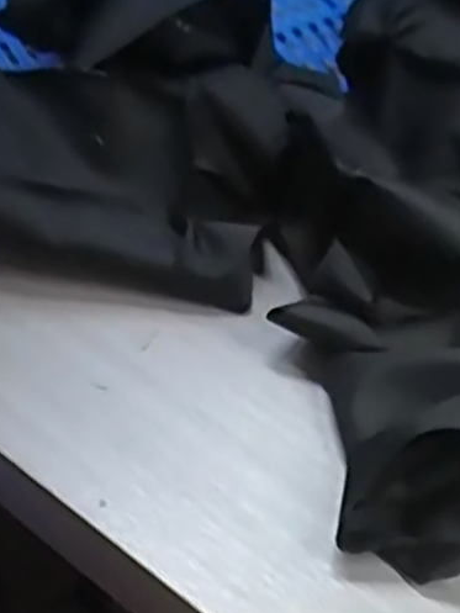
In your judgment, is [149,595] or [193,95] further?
[149,595]

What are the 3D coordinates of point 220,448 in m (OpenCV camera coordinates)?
(-0.006, 0.085, 0.502)

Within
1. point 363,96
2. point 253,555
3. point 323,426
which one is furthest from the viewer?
point 363,96

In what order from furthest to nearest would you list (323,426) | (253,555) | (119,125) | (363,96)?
(363,96), (119,125), (323,426), (253,555)

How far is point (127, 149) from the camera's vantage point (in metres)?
0.567

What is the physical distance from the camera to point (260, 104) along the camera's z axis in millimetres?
559

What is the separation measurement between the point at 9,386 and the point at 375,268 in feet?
0.783

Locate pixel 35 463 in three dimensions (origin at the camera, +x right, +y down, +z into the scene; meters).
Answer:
(-0.115, 0.093, 0.500)

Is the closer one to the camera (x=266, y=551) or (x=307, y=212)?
(x=266, y=551)

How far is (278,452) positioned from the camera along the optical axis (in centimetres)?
49.8

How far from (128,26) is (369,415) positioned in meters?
0.332

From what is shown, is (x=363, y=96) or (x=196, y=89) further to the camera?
(x=363, y=96)

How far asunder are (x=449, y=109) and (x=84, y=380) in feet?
1.003

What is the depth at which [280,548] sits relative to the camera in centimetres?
46.1

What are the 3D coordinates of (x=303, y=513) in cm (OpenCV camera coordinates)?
(4.2, 11.8, 47.2)

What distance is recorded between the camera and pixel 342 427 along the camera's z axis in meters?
0.488

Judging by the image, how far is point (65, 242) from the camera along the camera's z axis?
546mm

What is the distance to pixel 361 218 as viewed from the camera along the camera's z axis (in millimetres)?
508

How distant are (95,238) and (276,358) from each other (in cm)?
13.7

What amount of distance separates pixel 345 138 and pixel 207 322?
0.471 ft

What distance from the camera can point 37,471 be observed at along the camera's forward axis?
49.4 cm

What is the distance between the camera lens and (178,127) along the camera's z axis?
1.844 ft

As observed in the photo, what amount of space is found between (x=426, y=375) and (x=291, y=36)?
0.385 m
